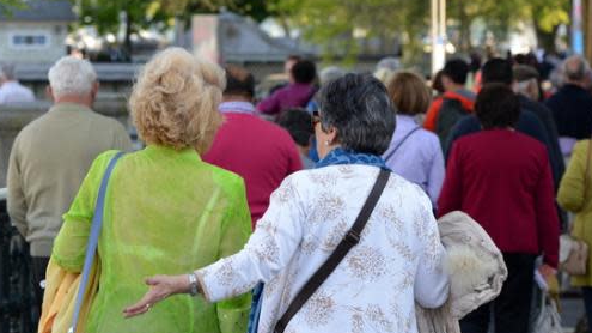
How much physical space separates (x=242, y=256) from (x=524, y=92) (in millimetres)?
13925

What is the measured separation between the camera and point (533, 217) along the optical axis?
1668 centimetres

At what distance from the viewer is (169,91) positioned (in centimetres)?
967

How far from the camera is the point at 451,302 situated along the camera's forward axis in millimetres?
9674

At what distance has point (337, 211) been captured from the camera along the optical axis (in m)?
9.15

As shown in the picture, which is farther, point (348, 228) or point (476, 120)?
point (476, 120)

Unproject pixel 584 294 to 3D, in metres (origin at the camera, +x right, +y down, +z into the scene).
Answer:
(1.61, 0.71, 18.06)

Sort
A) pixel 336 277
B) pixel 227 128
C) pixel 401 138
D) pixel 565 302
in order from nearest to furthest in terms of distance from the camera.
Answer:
pixel 336 277, pixel 227 128, pixel 401 138, pixel 565 302

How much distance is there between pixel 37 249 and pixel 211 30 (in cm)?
3330

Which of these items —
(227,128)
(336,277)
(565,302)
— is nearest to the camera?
(336,277)

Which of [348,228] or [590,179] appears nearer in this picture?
[348,228]

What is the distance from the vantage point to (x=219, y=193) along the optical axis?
31.8 feet

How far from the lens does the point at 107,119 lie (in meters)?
15.2

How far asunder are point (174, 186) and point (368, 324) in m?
0.92

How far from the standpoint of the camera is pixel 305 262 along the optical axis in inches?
361

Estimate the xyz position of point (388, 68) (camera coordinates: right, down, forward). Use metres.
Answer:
(0.80, -0.84, 27.90)

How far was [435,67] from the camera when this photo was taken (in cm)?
4170

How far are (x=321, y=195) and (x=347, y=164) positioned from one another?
18 centimetres

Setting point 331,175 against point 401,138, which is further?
point 401,138

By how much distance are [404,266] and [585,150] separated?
8.15 metres

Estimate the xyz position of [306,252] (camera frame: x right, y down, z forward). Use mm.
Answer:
(31, 243, 9160)

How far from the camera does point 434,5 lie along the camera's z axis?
131ft

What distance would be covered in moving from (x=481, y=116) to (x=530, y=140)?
28 cm
